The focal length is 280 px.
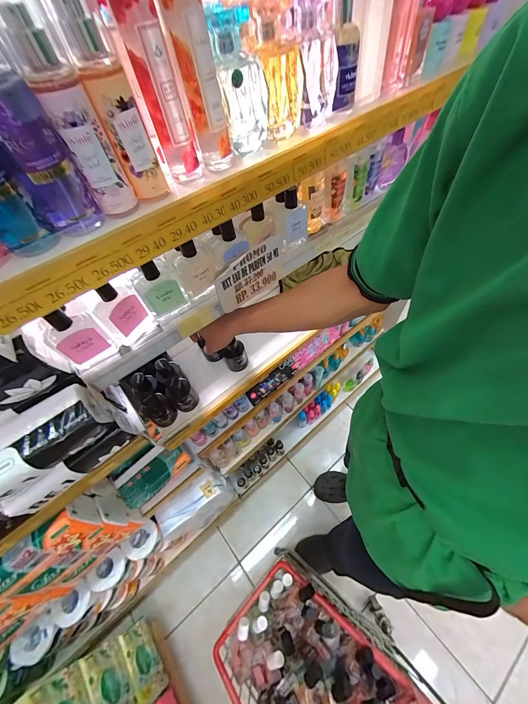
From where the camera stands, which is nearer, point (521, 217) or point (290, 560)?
point (521, 217)

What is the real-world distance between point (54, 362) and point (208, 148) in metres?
0.341

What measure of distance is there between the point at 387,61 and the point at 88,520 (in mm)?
932

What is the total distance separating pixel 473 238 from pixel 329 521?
120.1 cm

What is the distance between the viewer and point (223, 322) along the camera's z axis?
20.14 inches

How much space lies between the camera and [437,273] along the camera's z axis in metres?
0.266

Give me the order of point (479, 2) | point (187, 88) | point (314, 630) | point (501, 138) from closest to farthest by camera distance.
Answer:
point (501, 138) → point (187, 88) → point (479, 2) → point (314, 630)

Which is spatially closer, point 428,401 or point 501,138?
point 501,138

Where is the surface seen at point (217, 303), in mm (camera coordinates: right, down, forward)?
(-72, -80, 460)

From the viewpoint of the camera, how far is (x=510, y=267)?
19.5 cm

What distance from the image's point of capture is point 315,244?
0.514 meters

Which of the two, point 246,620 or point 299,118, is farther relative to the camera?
point 246,620

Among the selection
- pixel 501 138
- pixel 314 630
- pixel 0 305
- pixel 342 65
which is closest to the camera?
pixel 501 138

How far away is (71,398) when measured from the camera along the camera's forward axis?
1.309 ft

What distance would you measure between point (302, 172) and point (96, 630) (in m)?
1.419

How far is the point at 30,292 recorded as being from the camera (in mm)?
250

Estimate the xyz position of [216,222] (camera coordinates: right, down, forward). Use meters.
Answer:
(-0.051, -0.145, 0.313)

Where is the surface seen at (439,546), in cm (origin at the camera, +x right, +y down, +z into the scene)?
(20.9, 22.8, 33.7)

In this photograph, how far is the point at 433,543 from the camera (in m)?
0.341

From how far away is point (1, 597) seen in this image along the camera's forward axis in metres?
0.542

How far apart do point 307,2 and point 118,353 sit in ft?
1.539

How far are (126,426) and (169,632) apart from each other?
3.292 feet

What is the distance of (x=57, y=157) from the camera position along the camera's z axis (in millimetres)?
238
